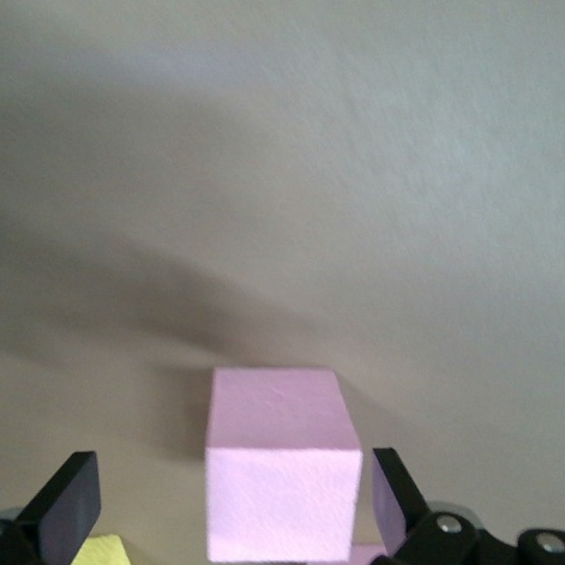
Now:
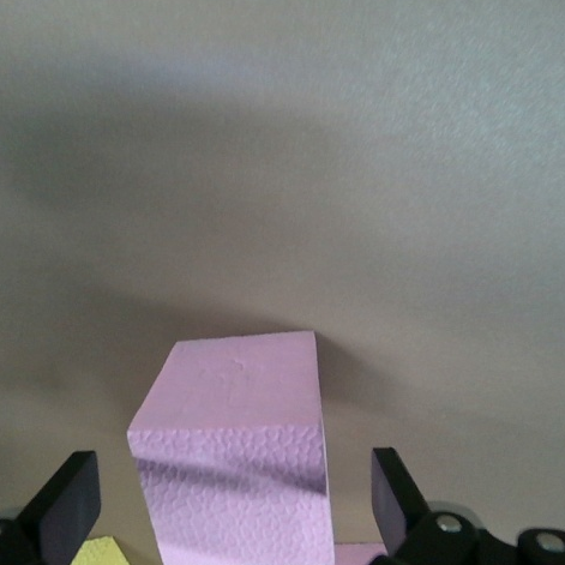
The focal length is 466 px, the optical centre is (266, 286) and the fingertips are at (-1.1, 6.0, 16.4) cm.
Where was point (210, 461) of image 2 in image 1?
[272, 475]
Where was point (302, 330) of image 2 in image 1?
[322, 367]
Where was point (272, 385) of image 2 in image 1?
[314, 416]
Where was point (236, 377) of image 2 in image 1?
[281, 406]
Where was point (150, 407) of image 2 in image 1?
[219, 429]
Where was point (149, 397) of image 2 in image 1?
[214, 419]
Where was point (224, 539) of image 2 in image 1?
[266, 537]
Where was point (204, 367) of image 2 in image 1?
[251, 395]
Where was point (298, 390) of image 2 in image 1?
[335, 421]
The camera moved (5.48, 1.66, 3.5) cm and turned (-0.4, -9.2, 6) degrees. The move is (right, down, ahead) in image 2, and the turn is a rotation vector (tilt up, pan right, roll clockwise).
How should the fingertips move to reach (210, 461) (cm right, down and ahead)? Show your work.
Same point in image 1: (272, 475)
Lens distortion: small
Without the rotation = (272, 475) rotated by (0.4, 9.2, -6) degrees = (367, 469)
Disparity in x = 367 - 210 = 157 px
Pixels from centre = 367 - 266 = 101 px
Depth = (focal length · move right - pixels from centre · move ahead) / disparity = (466 · 5.48 - 101 · 3.5) / 157 = (2553.68 - 353.5) / 157 = 2200.18 / 157 = 14.0 cm
Right of the camera = (x - centre x) · depth / focal length = (210 - 266) · 14.0 / 466 = -1.7 cm
Down from the camera = (y - centre y) · depth / focal length = (461 - 286) · 14.0 / 466 = 5.3 cm
From the fingertips = (right, down, depth) - fingertips = (-1.7, 5.3, 14.0) - (-1.1, 6.0, 16.4) = (-0.6, -0.7, -2.4) cm
Between the fingers? yes
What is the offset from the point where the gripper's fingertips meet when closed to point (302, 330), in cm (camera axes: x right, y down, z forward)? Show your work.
Same point in image 1: (322, 367)
Lens distortion: small
Without the rotation = (322, 367) rotated by (0.4, 9.2, -6) degrees = (408, 356)
Disparity in x = 408 - 302 = 106 px
Pixels from centre = 408 - 266 = 142 px
Depth = (focal length · move right - pixels from centre · move ahead) / disparity = (466 · 5.48 - 142 · 3.5) / 106 = (2553.68 - 497) / 106 = 2056.68 / 106 = 19.4 cm
Right of the camera = (x - centre x) · depth / focal length = (302 - 266) · 19.4 / 466 = 1.5 cm
Down from the camera = (y - centre y) · depth / focal length = (330 - 286) · 19.4 / 466 = 1.8 cm
From the fingertips = (right, down, depth) - fingertips = (1.5, 1.8, 19.4) - (-1.1, 6.0, 16.4) = (2.6, -4.2, 3.0) cm
Between the fingers? no
